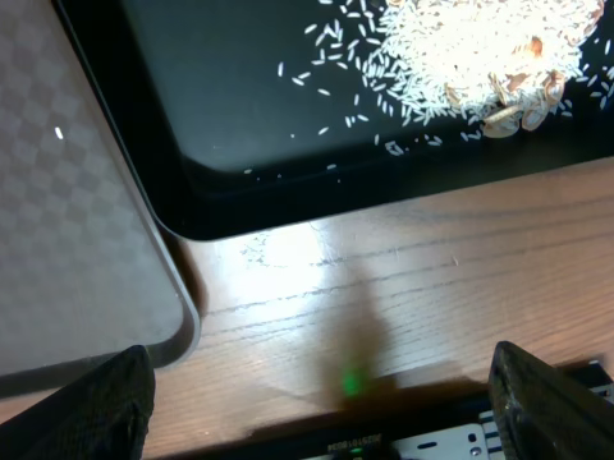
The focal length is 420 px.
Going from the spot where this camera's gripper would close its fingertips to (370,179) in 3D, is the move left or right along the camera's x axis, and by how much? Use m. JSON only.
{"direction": "right", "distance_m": 0.035}

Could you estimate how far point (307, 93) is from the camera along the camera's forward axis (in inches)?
8.89

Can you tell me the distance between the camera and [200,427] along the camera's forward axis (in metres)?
0.359

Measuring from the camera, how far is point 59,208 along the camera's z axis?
0.849 feet

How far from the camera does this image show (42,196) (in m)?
0.255

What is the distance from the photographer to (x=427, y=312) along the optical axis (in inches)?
11.87

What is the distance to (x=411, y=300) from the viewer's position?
11.69 inches

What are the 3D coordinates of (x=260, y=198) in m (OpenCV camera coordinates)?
(-0.027, -0.018, 0.245)

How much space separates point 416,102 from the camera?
0.746 ft

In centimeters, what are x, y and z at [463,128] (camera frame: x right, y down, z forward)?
(8.9, -5.8, 23.4)

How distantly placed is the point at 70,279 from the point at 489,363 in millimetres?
317

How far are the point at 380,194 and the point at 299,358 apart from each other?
6.35 inches

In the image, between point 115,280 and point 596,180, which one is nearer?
point 596,180

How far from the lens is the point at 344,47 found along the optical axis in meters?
0.215

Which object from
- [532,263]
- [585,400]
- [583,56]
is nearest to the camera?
[585,400]

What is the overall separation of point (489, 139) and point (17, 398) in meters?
0.384

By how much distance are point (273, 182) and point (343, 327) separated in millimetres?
126

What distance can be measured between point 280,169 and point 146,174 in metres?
0.075

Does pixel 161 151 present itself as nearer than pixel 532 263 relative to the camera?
Yes

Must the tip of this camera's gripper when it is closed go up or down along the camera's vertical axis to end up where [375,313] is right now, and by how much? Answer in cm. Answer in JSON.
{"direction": "down", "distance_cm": 2.7}

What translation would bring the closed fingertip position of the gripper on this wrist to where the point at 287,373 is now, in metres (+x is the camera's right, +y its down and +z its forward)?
(-0.017, 0.080, 0.235)

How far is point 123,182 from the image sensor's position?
25.0cm

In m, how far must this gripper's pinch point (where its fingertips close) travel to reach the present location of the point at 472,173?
0.167

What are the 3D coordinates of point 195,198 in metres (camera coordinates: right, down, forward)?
(-0.067, -0.019, 0.250)

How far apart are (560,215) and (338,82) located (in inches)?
6.65

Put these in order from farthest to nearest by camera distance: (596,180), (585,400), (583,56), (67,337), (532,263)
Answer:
(67,337)
(532,263)
(596,180)
(583,56)
(585,400)

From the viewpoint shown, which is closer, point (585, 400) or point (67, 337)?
point (585, 400)
